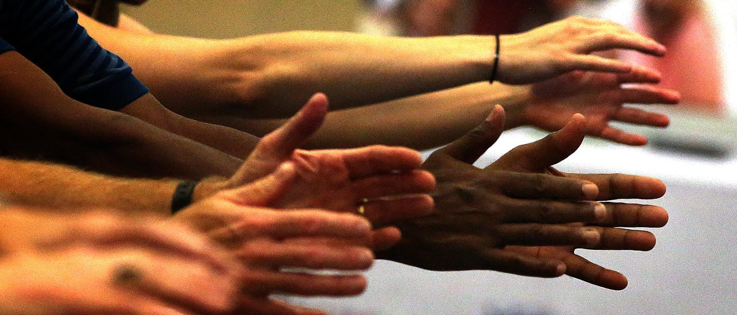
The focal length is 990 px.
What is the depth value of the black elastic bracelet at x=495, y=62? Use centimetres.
109.2cm
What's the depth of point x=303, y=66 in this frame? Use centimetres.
97.1cm
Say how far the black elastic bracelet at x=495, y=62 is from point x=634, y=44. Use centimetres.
17.8cm
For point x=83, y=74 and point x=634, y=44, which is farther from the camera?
point x=634, y=44
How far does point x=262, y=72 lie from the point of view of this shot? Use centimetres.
96.9cm
